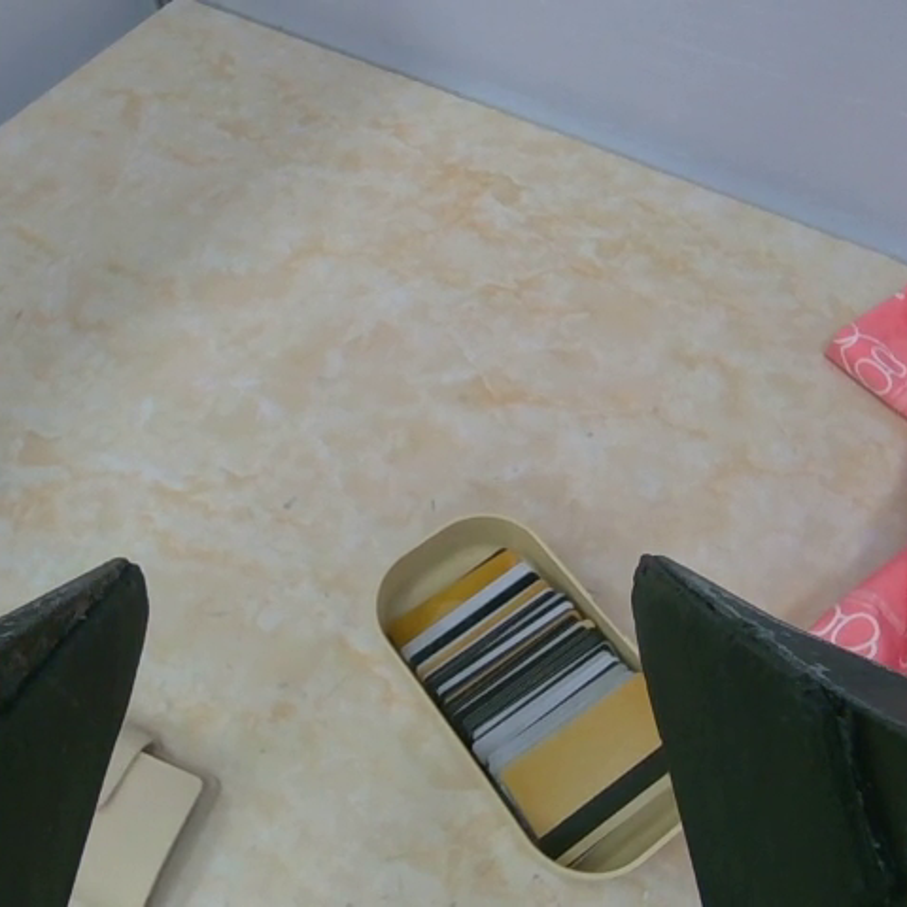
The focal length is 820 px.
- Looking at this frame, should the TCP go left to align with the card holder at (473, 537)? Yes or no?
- No.
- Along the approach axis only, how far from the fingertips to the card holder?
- 18.4 centimetres.
